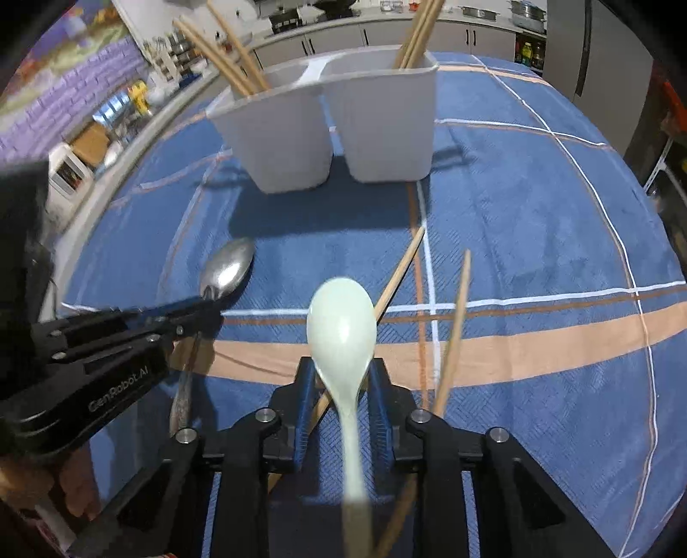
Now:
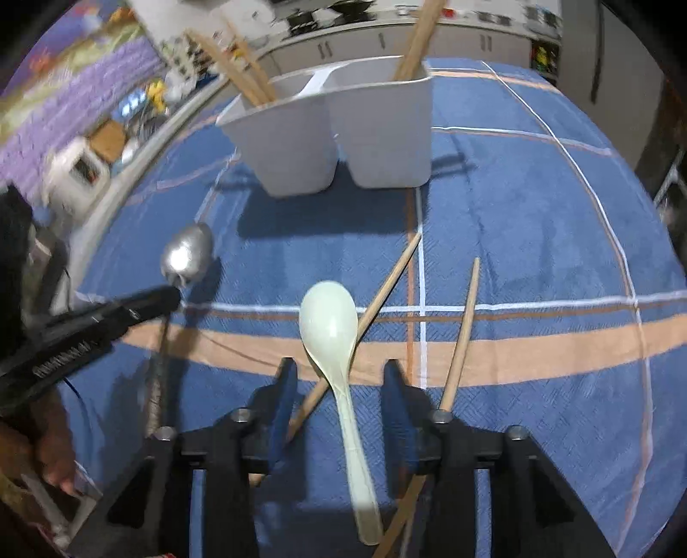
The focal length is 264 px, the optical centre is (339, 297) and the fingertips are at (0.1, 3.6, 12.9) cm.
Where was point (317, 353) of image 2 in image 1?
[326, 358]
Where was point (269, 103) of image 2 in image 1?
[264, 92]
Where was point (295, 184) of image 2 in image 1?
[290, 179]
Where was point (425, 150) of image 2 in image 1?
[428, 143]
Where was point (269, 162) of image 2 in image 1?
[262, 156]
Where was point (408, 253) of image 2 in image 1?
[413, 248]
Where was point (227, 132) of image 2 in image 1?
[218, 124]
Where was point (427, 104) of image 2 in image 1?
[432, 94]
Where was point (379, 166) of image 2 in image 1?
[379, 159]
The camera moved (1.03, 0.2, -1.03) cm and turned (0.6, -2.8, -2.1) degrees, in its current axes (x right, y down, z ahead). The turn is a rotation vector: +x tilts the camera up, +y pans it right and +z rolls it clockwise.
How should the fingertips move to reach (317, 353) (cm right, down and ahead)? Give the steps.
Match in image 1: (326, 358)
Lens distortion: small
With the camera's turn undone = (326, 358) rotated by (-0.6, 2.8, 2.1) degrees = (337, 361)
Shift in x = 337 - 317 = 20 px
Pixels from centre = 337 - 339 = -2 px
Depth = (focal length × move right - pixels from centre × move ahead) / shift = (264 × 1.03 - (-2) × (-1.03)) / 20 = (271.92 - 2.06) / 20 = 269.86 / 20 = 13.5 cm
Right of the camera = (x - centre x) × depth / focal length = (317 - 339) × 13.5 / 264 = -1.1 cm
Down from the camera = (y - centre y) × depth / focal length = (353 - 297) × 13.5 / 264 = 2.9 cm
From the fingertips = (right, down, depth) - fingertips = (-1.1, 2.9, 13.5) - (0.1, 3.6, 12.9) = (-1.2, -0.7, 0.6) cm
Between the fingers? maybe
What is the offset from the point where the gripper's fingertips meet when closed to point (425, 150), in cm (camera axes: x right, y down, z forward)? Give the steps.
Match in image 1: (428, 143)
Lens distortion: too large to triangulate
Depth by eye ≈ 15.8 cm
Right of the camera ≈ 6.0 cm
Down from the camera ≈ -10.3 cm
From the fingertips = (right, down, depth) - fingertips = (6.0, -10.3, 15.8) - (0.1, 3.6, 12.9) = (5.9, -13.9, 2.9) cm
Between the fingers? no
